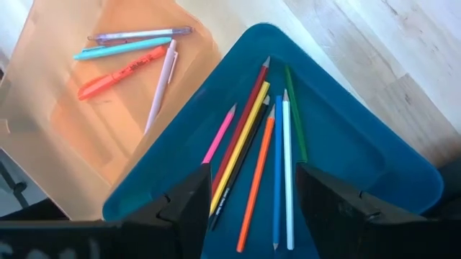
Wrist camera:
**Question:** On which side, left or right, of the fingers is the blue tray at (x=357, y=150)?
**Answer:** right

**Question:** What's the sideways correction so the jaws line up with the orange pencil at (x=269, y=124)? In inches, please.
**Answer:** 1.2 right

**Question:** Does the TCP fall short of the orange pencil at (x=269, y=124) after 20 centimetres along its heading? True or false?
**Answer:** false

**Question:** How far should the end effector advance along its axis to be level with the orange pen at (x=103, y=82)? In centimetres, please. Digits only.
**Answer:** 20.7

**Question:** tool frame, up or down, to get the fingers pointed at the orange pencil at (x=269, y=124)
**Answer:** down

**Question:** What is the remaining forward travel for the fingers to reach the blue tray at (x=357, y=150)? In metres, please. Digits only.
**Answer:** 0.115

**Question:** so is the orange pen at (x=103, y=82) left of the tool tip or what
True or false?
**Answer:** true

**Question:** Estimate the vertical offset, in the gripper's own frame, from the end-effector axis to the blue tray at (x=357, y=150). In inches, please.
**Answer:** 1.7 down

